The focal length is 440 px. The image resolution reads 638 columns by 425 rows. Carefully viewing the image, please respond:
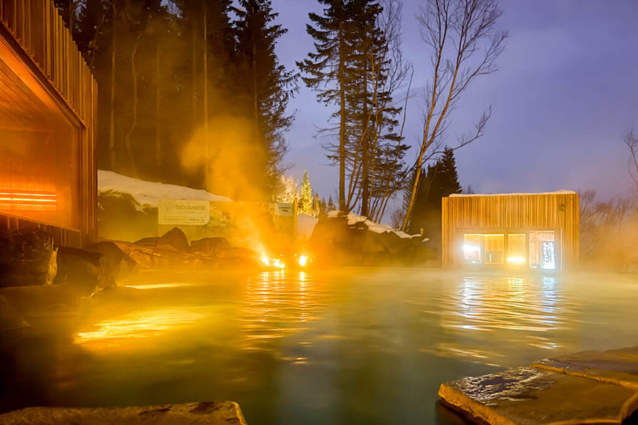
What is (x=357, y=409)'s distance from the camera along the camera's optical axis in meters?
2.73

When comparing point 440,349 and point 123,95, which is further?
point 123,95

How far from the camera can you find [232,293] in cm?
886

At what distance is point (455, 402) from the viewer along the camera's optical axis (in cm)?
272

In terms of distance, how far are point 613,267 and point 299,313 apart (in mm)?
20009

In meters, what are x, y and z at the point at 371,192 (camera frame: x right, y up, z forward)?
(2.92, 1.11, 24.47)

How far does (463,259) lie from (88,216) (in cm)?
1595

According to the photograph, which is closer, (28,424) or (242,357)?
(28,424)

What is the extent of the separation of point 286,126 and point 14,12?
28489 mm

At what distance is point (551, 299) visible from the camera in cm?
850

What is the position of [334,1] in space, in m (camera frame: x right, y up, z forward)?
(0.85, 11.32, 23.66)

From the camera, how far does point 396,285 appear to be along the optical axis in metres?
11.1

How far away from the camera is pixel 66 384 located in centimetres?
307

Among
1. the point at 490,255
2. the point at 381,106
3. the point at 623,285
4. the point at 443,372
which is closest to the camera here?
the point at 443,372

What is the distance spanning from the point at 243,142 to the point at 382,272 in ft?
56.2

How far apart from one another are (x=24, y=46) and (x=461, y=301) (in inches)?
306

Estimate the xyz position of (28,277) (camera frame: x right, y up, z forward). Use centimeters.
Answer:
(-374, -84, 569)

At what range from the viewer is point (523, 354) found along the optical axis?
4027 mm

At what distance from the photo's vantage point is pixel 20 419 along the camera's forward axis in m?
2.18

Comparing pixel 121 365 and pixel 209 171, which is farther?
pixel 209 171

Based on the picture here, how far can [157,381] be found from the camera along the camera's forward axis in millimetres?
3131

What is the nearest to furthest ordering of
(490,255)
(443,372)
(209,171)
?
(443,372) → (490,255) → (209,171)

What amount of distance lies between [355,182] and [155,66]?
15.4 meters
